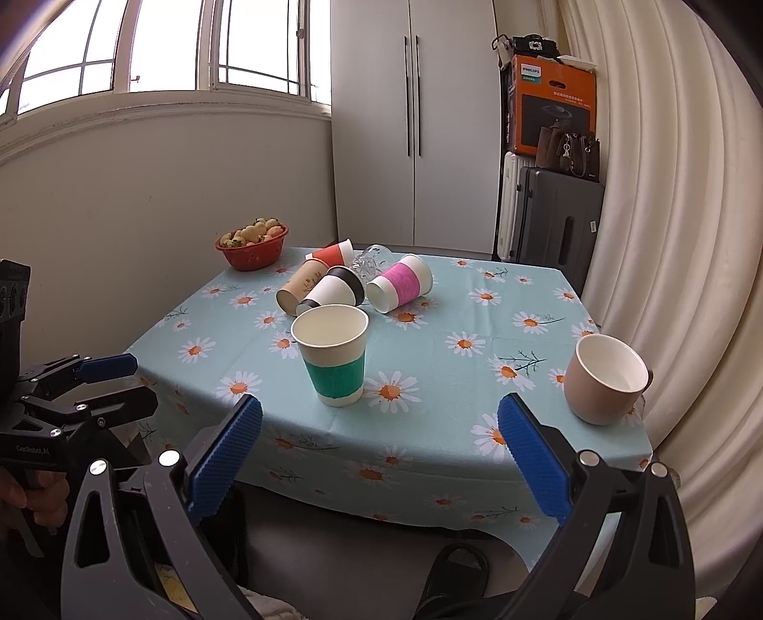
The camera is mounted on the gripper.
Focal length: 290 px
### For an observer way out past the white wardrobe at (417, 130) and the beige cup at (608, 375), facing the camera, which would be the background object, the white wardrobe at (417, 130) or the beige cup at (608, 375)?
The beige cup

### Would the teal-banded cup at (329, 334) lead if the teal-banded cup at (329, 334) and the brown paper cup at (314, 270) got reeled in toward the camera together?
Yes

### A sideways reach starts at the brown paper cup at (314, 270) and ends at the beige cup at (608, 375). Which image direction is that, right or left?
Right

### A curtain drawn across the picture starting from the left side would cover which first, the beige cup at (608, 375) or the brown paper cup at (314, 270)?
The brown paper cup

